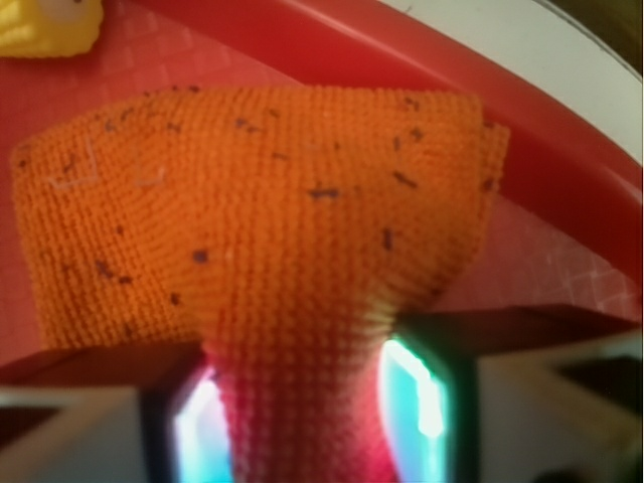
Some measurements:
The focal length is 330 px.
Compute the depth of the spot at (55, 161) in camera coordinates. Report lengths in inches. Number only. 2.6
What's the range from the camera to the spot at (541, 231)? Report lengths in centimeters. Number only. 8.1
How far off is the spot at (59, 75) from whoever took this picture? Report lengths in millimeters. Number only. 87
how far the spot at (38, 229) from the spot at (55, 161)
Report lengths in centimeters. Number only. 1.5
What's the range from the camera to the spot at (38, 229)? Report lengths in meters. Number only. 0.066
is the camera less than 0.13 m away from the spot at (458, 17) Yes
